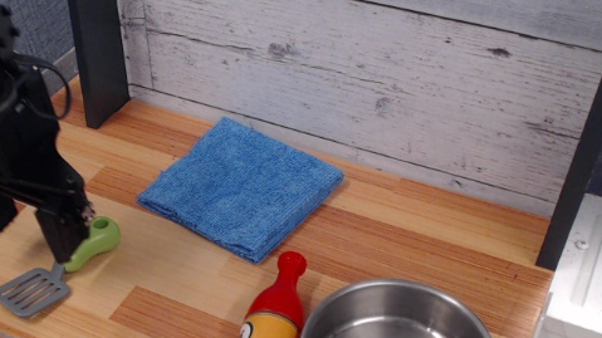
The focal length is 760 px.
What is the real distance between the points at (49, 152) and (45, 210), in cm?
3.2
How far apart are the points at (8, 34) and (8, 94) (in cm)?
2.9
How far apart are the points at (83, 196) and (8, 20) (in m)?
0.100
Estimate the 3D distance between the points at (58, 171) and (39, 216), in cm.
2.8
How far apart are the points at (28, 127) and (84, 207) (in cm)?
5.1
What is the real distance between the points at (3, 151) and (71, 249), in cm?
7.1
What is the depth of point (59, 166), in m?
0.408
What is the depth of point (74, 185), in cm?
39.8
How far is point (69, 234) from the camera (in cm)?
44.1
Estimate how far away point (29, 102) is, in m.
0.398
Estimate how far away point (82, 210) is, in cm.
41.1
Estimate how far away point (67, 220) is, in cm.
41.8
